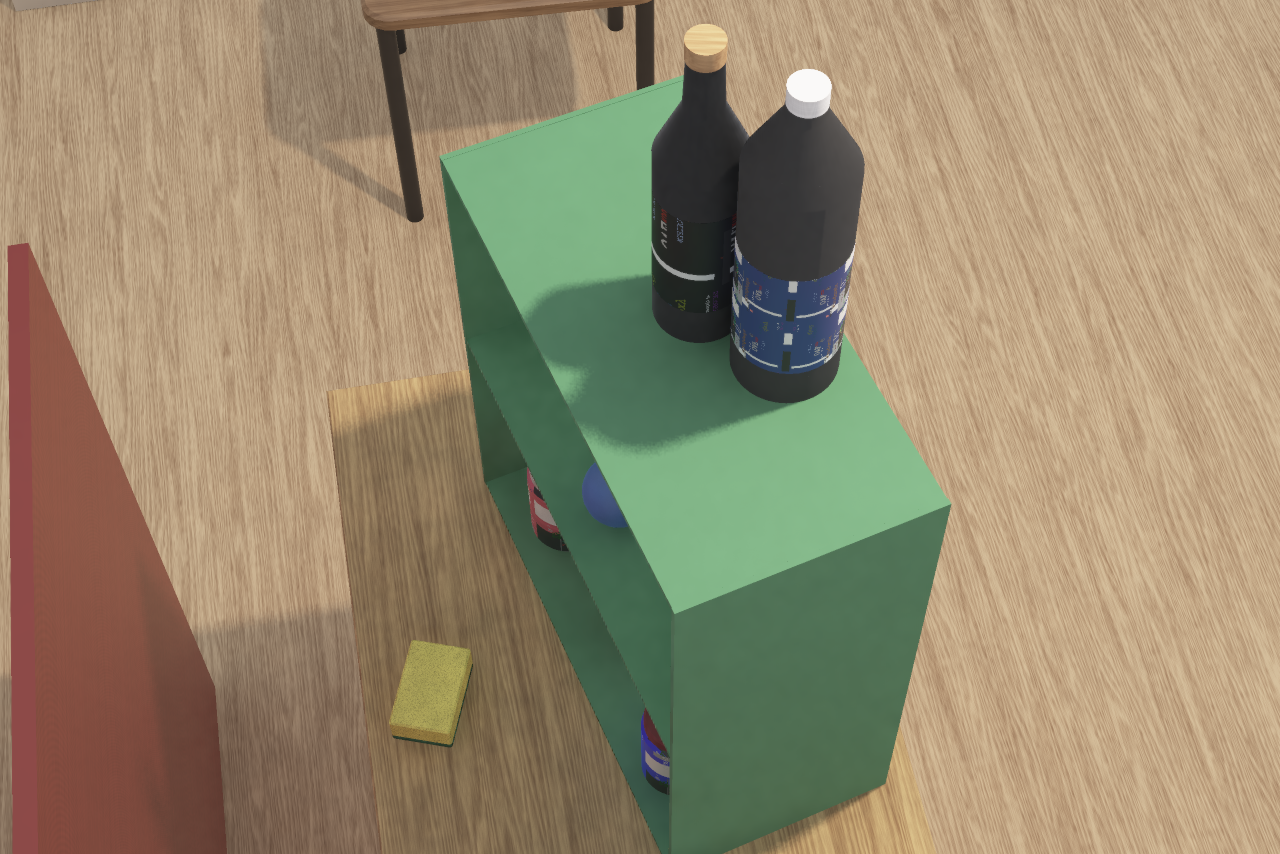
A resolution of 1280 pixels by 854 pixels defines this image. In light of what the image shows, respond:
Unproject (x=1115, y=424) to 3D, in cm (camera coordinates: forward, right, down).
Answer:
(297.0, 71.7, -0.4)

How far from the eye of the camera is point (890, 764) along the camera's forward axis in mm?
1943

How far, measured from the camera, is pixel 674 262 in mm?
1505

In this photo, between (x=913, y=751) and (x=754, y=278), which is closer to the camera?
(x=754, y=278)

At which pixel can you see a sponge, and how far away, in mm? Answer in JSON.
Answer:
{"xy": [431, 693], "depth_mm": 1952}

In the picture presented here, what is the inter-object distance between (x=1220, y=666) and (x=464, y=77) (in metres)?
1.583

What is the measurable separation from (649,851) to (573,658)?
0.219m

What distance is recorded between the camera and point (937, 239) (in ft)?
10.405

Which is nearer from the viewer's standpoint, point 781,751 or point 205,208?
point 781,751

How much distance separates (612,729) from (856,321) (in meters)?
1.268

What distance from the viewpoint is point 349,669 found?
2.751 metres

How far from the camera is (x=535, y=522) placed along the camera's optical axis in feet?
6.739

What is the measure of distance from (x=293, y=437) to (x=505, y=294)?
116.9cm

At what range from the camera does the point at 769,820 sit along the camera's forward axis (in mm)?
1875

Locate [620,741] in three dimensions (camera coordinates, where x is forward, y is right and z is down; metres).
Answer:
(1.953, -0.019, 0.312)

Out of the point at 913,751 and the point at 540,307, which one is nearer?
the point at 540,307

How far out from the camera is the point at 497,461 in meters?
2.100

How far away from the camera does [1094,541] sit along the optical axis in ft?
9.372
